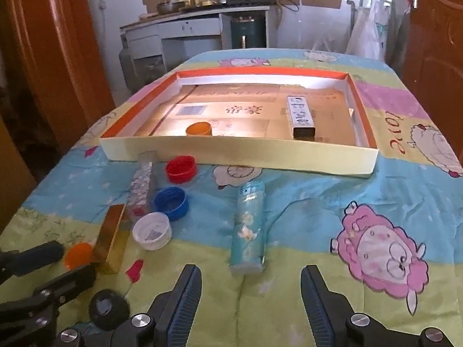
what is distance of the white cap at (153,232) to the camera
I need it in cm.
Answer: 18.6 centimetres
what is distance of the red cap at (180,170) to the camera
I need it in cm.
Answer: 24.3 centimetres
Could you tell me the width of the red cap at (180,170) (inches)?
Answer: 1.2 inches
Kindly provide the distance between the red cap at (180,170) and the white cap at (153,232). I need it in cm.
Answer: 7.9 centimetres
